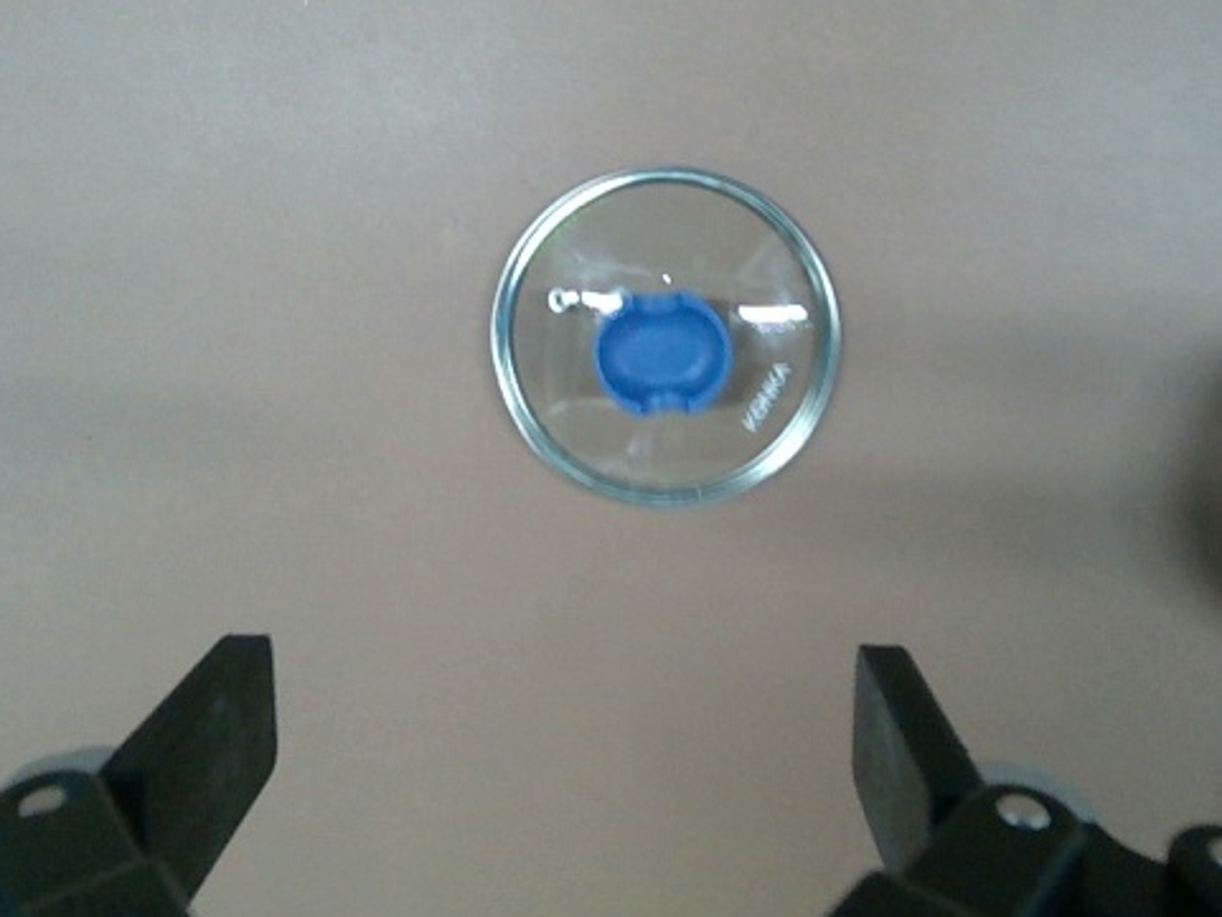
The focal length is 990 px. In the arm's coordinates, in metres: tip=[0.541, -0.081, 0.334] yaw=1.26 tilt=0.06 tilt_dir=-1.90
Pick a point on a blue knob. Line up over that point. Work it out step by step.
Blue knob: pixel (661, 354)
Going straight down, the gripper lands at: (646, 410)
Offset right in the image ≈ 0.008 m
Offset up in the image ≈ 0.025 m
Image right, in the arm's axes = (cos(yaw), sin(yaw)) = (cos(1.26), sin(1.26)) = (0.306, 0.952)
Image up, in the arm's axes = (-sin(yaw), cos(yaw)) = (-0.952, 0.306)
Move = offset right × image right + offset up × image up = 0.008 × (0.306, 0.952) + 0.025 × (-0.952, 0.306) = (-0.021, 0.015) m
Goal = tip + move = (0.541, -0.081) + (-0.021, 0.015) = (0.520, -0.066) m
Length of the move = √((-0.021)² + 0.015²) = 0.026 m
Lined up before the move (within 0.02 m)? 0.026 ≥ 0.02, so no
